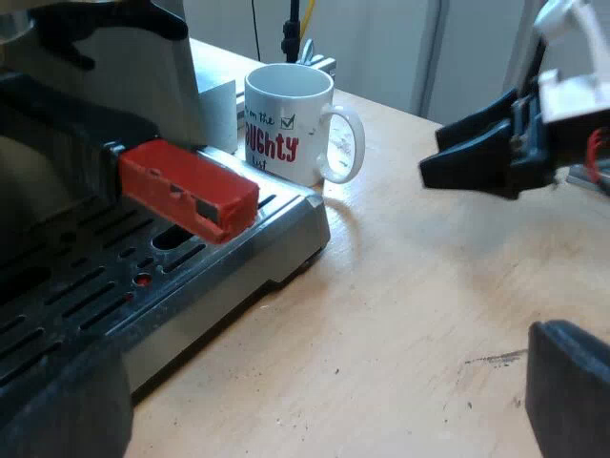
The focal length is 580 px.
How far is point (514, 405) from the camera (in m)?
0.367
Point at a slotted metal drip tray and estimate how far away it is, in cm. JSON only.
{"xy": [115, 272], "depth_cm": 35.5}
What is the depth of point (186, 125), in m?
0.467
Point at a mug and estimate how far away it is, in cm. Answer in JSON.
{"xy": [289, 110], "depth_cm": 49.7}
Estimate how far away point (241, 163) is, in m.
0.480
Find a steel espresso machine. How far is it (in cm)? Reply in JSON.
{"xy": [143, 236], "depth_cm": 38.7}
